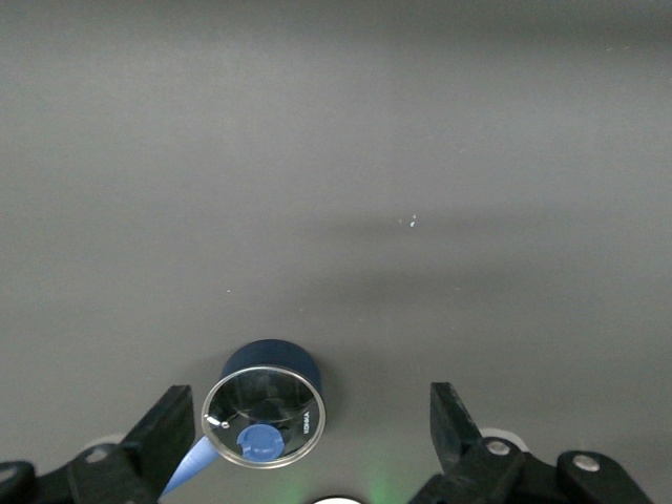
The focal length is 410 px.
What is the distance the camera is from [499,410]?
0.70 meters

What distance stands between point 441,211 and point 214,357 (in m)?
0.41

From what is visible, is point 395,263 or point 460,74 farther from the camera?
point 395,263

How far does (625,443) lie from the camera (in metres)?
0.74

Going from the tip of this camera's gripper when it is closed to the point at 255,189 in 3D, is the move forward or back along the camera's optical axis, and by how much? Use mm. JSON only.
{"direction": "forward", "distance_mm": 397}

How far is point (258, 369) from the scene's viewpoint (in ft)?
1.80

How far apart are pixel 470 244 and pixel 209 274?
1.272 ft

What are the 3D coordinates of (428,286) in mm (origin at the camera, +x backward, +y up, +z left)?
(-621, -45, -137)

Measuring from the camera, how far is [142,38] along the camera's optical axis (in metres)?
0.50

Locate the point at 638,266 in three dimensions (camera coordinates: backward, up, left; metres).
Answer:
(-0.635, -0.015, -0.472)

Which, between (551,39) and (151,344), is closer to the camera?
(551,39)

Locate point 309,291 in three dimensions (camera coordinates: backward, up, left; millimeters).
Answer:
(-610, -52, 45)

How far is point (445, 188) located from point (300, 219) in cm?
21.1

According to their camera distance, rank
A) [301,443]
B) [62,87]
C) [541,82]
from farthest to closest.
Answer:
[301,443]
[541,82]
[62,87]

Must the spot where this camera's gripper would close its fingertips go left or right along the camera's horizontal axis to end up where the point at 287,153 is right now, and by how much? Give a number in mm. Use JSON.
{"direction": "left", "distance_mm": 60}

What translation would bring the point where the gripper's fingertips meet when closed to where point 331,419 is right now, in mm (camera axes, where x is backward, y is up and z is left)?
(-516, -211, 3)

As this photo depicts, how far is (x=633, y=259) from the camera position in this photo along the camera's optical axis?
631 mm

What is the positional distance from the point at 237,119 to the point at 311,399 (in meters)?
0.40

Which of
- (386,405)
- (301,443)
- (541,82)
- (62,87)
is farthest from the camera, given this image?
(386,405)

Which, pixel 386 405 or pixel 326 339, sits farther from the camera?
pixel 386 405

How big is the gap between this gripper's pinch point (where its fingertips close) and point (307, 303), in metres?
0.45

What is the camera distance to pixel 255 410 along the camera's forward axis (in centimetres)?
57.5

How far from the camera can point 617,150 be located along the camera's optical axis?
0.58 m

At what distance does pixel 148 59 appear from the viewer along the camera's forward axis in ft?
1.66

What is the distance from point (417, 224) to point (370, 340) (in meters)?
0.20

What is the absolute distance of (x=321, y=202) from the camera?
1.877 feet

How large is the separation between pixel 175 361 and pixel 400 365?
0.35 metres
